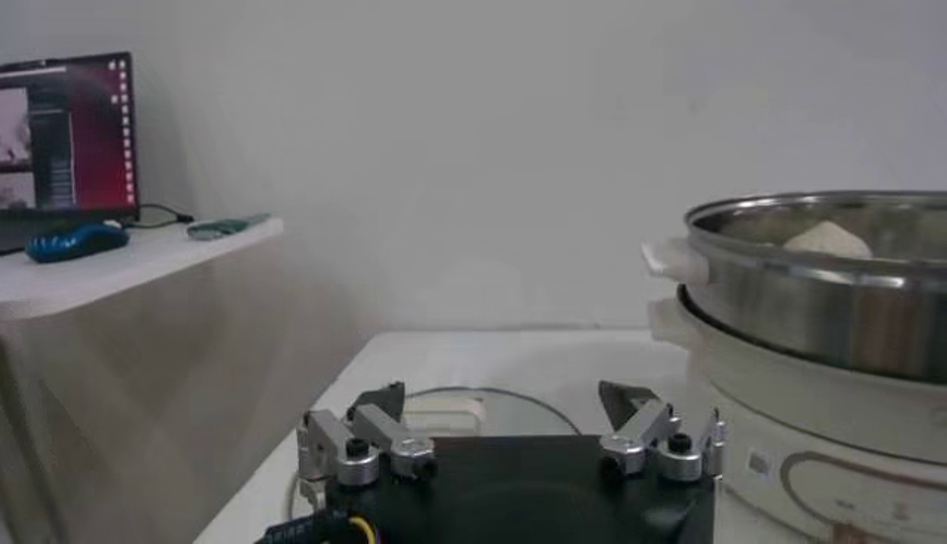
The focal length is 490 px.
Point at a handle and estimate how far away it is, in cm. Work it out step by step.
Position in the image: (675, 263)
Edges: (645, 261), (706, 261)
Size in pixels = 706 - 645 = 61 px
Real size ≈ 4.6 cm
Depth = focal length × real size / size in pixels = 490 × 4.6 / 61 = 37.0 cm
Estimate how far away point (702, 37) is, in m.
0.624
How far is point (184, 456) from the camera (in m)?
0.968
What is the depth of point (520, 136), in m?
0.697
